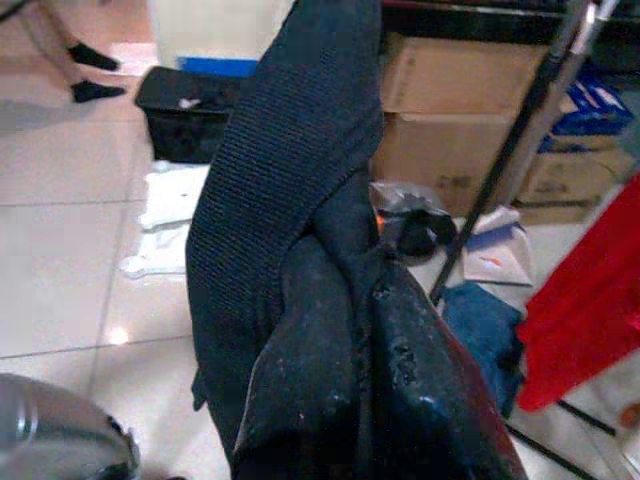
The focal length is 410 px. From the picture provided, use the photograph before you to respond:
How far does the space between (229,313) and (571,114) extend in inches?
49.36

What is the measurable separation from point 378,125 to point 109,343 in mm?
1022

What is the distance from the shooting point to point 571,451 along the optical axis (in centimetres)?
87.1

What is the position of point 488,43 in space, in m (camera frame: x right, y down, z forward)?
(0.416, -0.473, 0.986)

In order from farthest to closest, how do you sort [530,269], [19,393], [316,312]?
[530,269]
[19,393]
[316,312]

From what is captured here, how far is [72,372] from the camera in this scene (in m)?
0.90

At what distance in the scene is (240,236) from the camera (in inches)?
3.82

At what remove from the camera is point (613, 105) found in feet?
3.60

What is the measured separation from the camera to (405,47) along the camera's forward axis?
959mm

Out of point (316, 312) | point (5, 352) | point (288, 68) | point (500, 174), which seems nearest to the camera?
point (316, 312)

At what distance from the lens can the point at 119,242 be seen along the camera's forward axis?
46.07 inches

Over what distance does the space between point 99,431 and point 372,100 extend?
50.0 cm

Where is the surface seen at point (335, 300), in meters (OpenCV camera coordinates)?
(0.003, 0.012, 0.071)

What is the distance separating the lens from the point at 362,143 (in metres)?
0.10

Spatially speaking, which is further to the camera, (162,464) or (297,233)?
(162,464)

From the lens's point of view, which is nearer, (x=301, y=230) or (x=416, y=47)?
(x=301, y=230)

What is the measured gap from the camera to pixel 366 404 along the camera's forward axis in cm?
6.3

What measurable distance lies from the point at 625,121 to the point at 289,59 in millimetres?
1366

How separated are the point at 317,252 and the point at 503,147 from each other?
0.67 m

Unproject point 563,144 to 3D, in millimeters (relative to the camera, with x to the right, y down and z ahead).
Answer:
(704, -260, 1153)

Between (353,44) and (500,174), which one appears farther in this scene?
(500,174)

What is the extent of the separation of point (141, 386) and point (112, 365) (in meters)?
0.09

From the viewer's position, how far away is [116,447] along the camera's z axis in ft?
1.56
